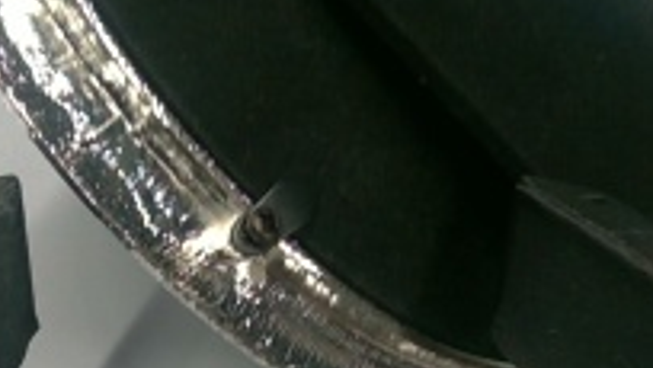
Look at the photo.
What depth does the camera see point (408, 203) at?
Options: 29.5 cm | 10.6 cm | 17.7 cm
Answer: 10.6 cm
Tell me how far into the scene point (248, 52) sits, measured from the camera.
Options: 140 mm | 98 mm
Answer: 98 mm
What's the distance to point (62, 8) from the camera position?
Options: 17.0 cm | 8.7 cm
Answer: 8.7 cm
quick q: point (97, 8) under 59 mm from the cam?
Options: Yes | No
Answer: No
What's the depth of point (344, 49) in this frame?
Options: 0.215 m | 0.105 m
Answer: 0.105 m
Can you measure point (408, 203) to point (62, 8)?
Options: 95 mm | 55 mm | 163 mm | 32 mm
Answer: 55 mm
